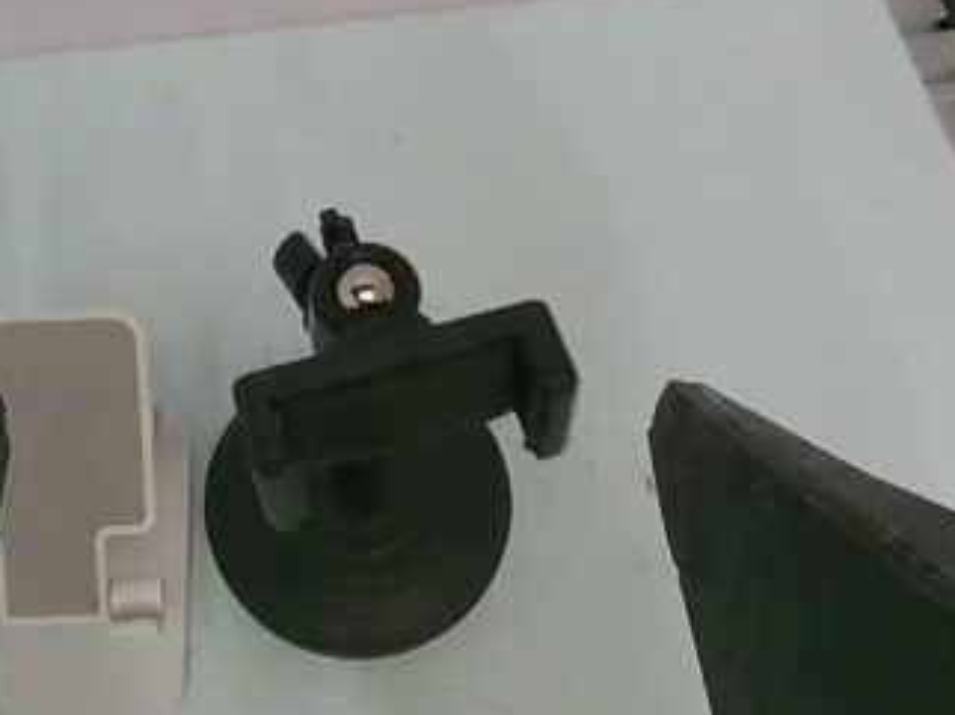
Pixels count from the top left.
Question: Is the white stand at column 84, row 508 located on the left relative to the gripper in this image?
Answer: Yep.

Question: Is the black stand at column 363, row 523 less than 60 cm away from the gripper tips or not?
Answer: Yep.

Question: Is the black clamp holder at column 398, row 399 at a distance of less than 5 cm from the tips of the gripper fingers?
Answer: Nope.

Question: would 20 cm of forward travel leave the gripper short of the white stand at column 84, row 508
Answer: Nope.

